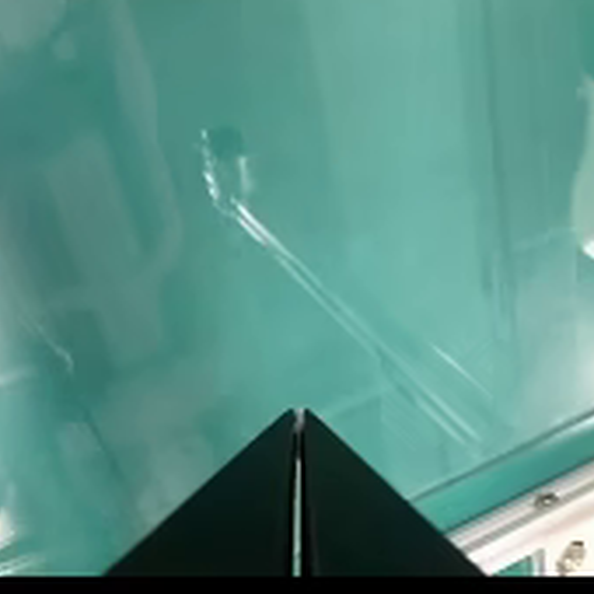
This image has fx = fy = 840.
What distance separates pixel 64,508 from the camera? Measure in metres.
approx. 0.339 metres
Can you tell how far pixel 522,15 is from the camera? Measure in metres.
approx. 0.323 metres
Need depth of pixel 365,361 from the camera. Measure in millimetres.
approx. 363 millimetres
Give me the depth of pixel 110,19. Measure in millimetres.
approx. 271 millimetres
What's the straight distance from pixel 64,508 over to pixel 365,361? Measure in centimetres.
approx. 13.8 centimetres
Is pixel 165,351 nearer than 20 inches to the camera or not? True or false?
true
